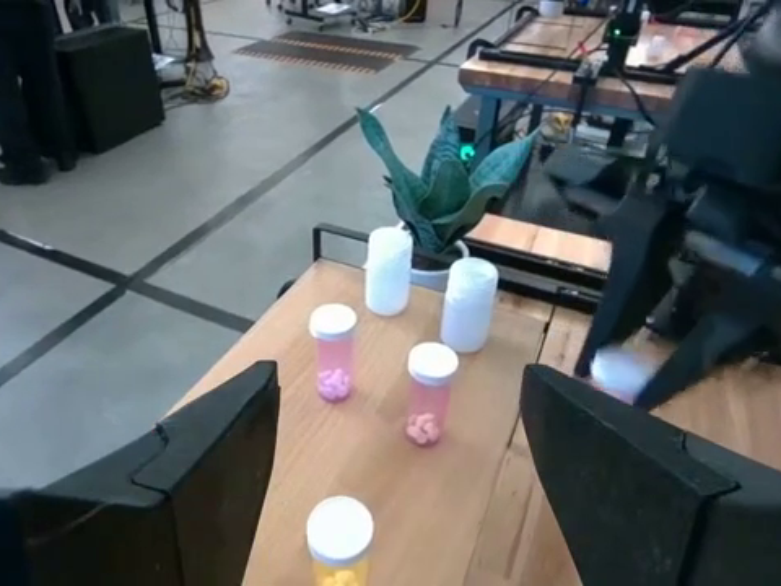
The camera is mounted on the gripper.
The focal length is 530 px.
What two moves in the plane normal to the approach direction would put the TCP in line with the white cap at (339, 526) (cm)? Format: JSON Use signs: + is right and up.
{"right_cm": -2.0, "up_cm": -9.9}

how far the white-capped bottle at (389, 244) from gripper fingers
Measure in cm. Format: JSON
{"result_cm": 26.9}

how far forward must the claw go to be level with the pink medicine bottle at (332, 319)
Measure in cm. Format: JSON
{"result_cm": 18.6}

left or right of the jaws: the pink medicine bottle at (332, 319)
Format: JSON
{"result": "left"}

How far ahead of the fingertips is the white cap at (339, 526), measured along the gripper's pointing direction (cm)? Format: JSON
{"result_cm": 6.7}

